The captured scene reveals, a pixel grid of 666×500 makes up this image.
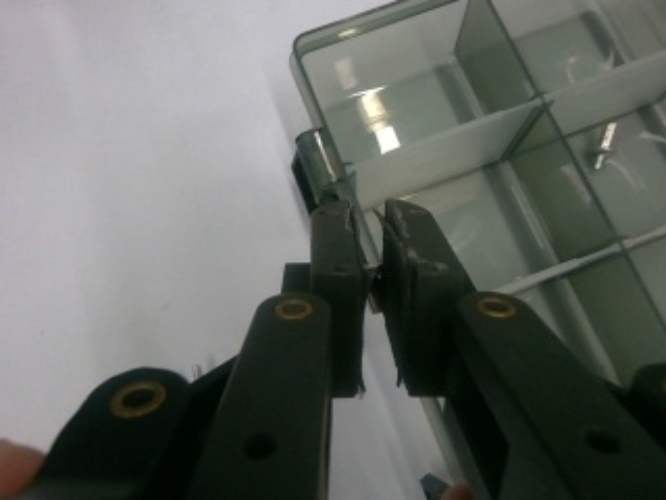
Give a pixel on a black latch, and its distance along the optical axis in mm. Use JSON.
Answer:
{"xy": [306, 171], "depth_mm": 151}

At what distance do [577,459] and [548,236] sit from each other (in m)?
0.131

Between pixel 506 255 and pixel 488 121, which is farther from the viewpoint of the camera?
pixel 506 255

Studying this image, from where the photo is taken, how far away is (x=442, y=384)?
3.28 inches

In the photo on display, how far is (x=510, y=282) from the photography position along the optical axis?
0.163m

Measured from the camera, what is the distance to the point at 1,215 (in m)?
0.188

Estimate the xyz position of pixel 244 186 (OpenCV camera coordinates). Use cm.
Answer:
(-3.5, -2.5, 18.1)

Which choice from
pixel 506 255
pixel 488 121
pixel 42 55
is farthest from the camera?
pixel 42 55

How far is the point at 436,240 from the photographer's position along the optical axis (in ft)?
0.289

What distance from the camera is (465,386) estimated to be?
75 millimetres

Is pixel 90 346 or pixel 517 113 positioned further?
pixel 90 346

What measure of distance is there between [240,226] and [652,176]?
15.7cm

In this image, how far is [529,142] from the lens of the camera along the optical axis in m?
0.152

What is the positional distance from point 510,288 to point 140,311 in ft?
0.452

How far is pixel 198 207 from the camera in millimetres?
181

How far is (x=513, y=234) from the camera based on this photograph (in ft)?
0.551

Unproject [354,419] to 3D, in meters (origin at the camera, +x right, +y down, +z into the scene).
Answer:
(0.008, 0.059, 0.158)
